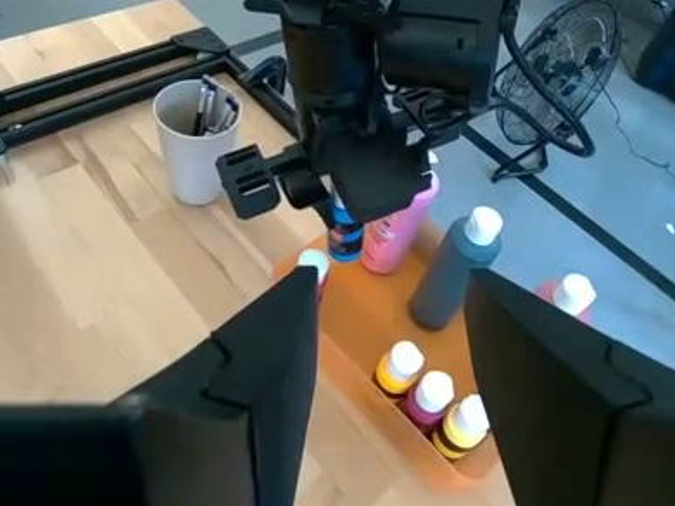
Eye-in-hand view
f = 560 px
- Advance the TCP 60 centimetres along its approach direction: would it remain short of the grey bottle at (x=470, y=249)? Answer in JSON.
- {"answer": false}
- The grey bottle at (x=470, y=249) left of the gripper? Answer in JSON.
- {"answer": false}
